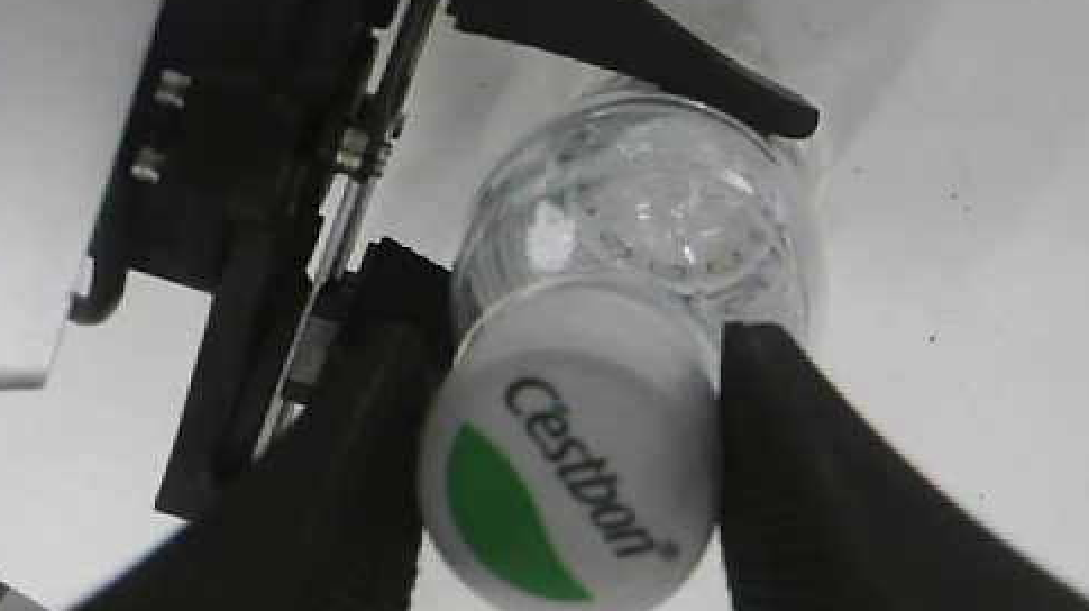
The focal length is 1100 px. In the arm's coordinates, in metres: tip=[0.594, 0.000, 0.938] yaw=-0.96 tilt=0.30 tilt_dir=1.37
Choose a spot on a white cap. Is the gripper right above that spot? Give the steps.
White cap: pixel (571, 459)
Going straight down, the gripper lands at: (576, 410)
Gap right in the image ≈ 0.002 m
Gap up in the image ≈ 0.003 m
Image right, in the arm's axes = (cos(yaw), sin(yaw)) = (cos(-0.96), sin(-0.96)) = (0.574, -0.819)
Image up, in the arm's axes = (-sin(yaw), cos(yaw)) = (0.819, 0.574)
Move = gap right * image right + gap up * image up = 0.002 * (0.574, -0.819) + 0.003 * (0.819, 0.574) = (0.004, 0.000) m
New position = tip + move = (0.594, 0.000) + (0.004, 0.000) = (0.598, 0.000) m
Distance to move = sqrt(0.004^2 + 0.000^2) = 0.004 m
Lined up (within 0.02 m)? 0.004 < 0.02, so yes
